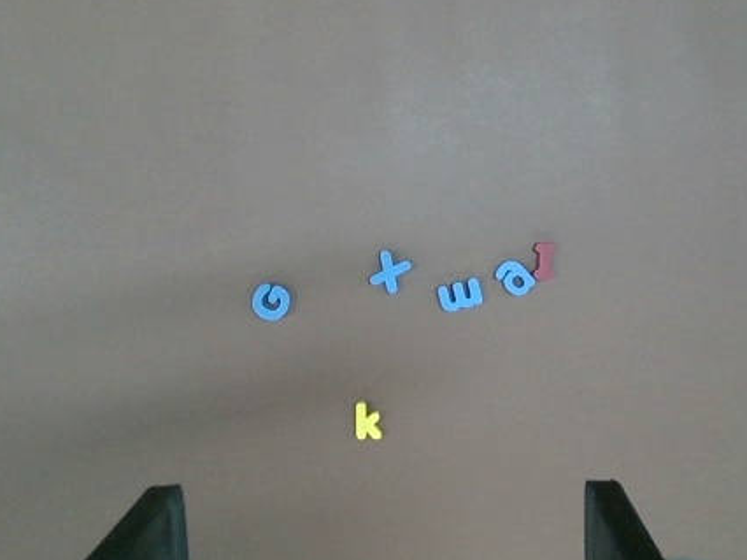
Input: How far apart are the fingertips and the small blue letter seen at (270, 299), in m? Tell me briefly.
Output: The distance separating the small blue letter seen at (270, 299) from the fingertips is 0.447 metres.
